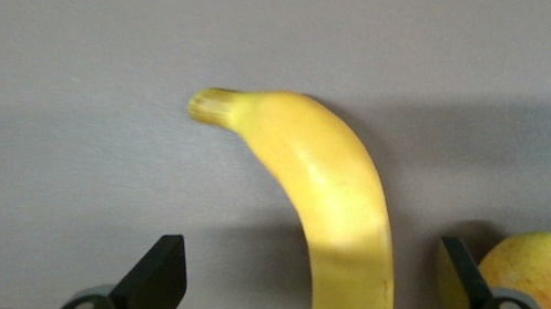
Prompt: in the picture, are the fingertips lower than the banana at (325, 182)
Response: Yep.

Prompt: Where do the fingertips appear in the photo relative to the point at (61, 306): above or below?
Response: Above.

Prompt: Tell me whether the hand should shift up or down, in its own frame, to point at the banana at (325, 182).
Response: Up.

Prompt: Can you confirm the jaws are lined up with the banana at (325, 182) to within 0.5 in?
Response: Nope.

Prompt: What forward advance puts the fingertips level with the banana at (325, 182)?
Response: ~7 mm.

